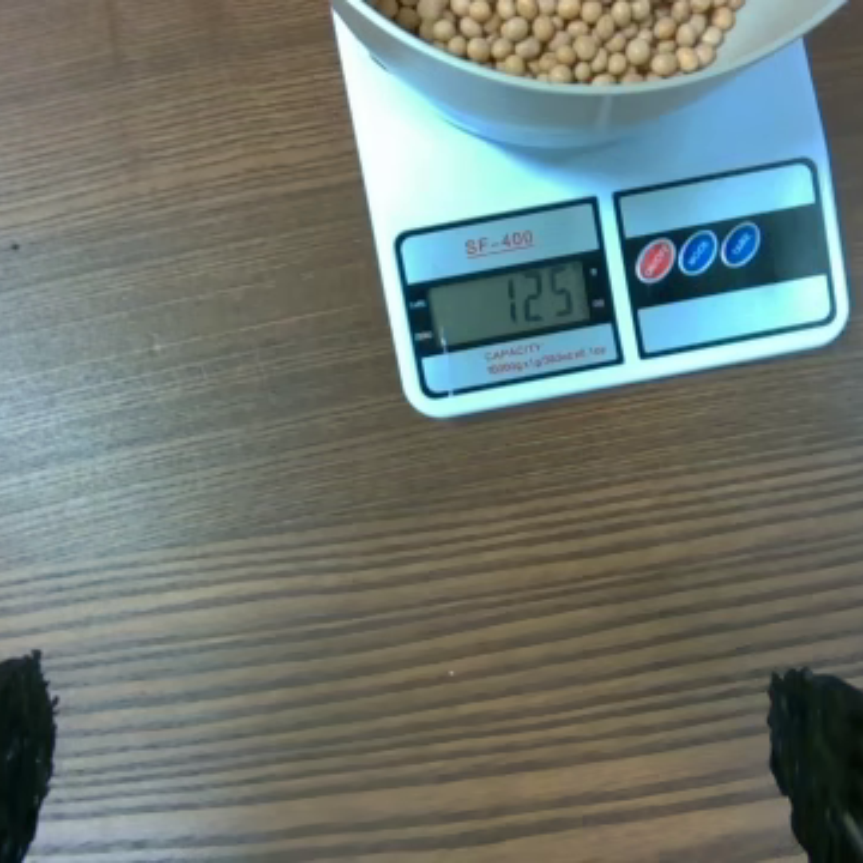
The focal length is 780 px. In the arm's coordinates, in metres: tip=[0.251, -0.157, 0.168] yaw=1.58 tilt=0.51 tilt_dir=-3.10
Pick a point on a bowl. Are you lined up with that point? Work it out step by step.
Bowl: at (521, 111)
Going straight down, the gripper lands at: (437, 558)
Offset right in the picture ~ 0.020 m
Offset up in the picture ~ 0.119 m
Picture right, in the arm's axes = (cos(yaw), sin(yaw)) = (cos(1.58), sin(1.58)) = (-0.009, 1.000)
Picture up, in the arm's axes = (-sin(yaw), cos(yaw)) = (-1.000, -0.009)
Move = offset right * picture right + offset up * picture up = 0.020 * (-0.009, 1.000) + 0.119 * (-1.000, -0.009) = (-0.119, 0.019) m
Goal = tip + move = (0.251, -0.157) + (-0.119, 0.019) = (0.132, -0.138) m
Length of the move = sqrt((-0.119)**2 + 0.019**2) = 0.121 m
Lined up (within 0.02 m)? 0.121 >= 0.02, so no
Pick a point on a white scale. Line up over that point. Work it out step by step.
White scale: at (612, 264)
Going straight down, the gripper lands at: (437, 558)
Offset right in the picture ~ 0.057 m
Offset up in the picture ~ 0.098 m
Picture right, in the arm's axes = (cos(yaw), sin(yaw)) = (cos(1.58), sin(1.58)) = (-0.009, 1.000)
Picture up, in the arm's axes = (-sin(yaw), cos(yaw)) = (-1.000, -0.009)
Move = offset right * picture right + offset up * picture up = 0.057 * (-0.009, 1.000) + 0.098 * (-1.000, -0.009) = (-0.099, 0.056) m
Goal = tip + move = (0.251, -0.157) + (-0.099, 0.056) = (0.152, -0.101) m
Length of the move = sqrt((-0.099)**2 + 0.056**2) = 0.114 m
Lined up already (within 0.02 m)? 0.114 >= 0.02, so no
